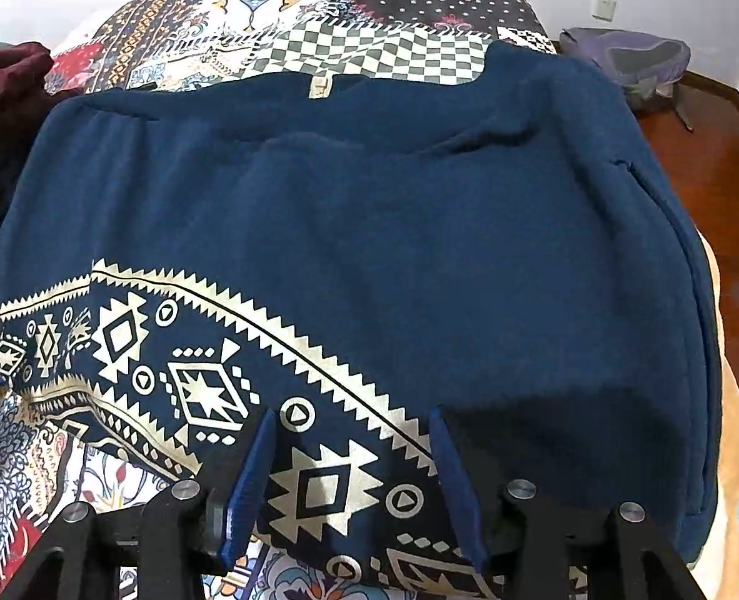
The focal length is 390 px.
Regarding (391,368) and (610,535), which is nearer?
(610,535)

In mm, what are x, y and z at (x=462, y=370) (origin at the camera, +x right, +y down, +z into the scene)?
(34, 25, 133)

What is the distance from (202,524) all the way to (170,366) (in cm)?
10.1

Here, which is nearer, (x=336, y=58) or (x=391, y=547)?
(x=391, y=547)

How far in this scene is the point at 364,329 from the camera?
0.474 feet

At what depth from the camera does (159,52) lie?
13.78 inches

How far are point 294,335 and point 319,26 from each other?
0.365 metres

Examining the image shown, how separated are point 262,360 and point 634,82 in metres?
1.288

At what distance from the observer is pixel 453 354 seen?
13.6cm

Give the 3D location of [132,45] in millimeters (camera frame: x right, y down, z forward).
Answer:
(-314, -356, 366)

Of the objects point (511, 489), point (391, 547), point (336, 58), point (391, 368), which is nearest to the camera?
point (511, 489)

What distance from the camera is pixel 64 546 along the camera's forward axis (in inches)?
1.80

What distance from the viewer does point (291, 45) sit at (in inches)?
13.04

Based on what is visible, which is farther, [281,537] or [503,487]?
[281,537]

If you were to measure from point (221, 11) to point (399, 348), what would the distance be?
46.3 centimetres

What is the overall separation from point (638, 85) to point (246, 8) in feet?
3.679

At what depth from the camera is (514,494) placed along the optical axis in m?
0.071

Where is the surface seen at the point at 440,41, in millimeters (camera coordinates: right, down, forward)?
(78, -273, 334)

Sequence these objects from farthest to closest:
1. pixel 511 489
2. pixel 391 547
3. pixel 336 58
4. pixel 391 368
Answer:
pixel 336 58
pixel 391 368
pixel 391 547
pixel 511 489

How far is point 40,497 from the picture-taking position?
5.78 inches

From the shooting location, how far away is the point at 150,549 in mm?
51

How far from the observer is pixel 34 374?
0.505 ft

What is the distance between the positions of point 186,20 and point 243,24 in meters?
0.094
